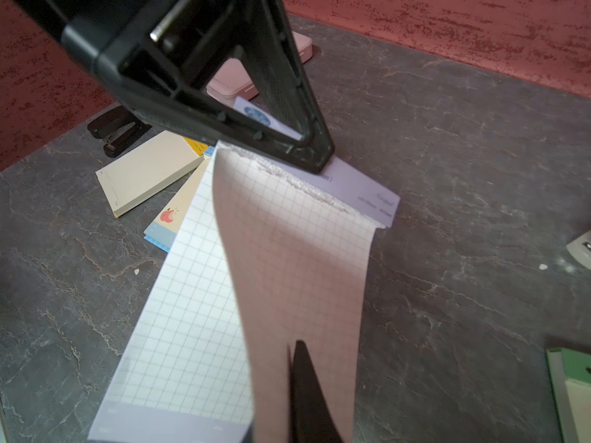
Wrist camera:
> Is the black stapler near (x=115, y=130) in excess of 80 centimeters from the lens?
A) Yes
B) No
B
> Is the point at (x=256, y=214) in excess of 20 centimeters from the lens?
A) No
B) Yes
A
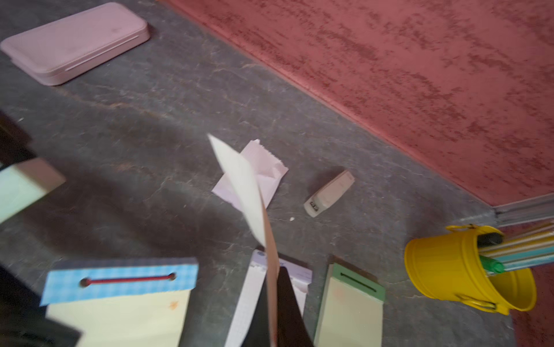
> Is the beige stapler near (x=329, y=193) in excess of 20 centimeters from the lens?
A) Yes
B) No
A
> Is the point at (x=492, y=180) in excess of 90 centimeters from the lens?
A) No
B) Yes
A
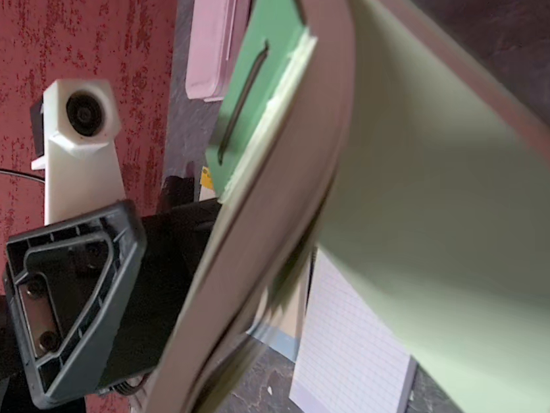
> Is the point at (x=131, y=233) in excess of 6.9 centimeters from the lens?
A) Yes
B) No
A
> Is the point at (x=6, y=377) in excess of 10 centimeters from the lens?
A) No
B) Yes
B
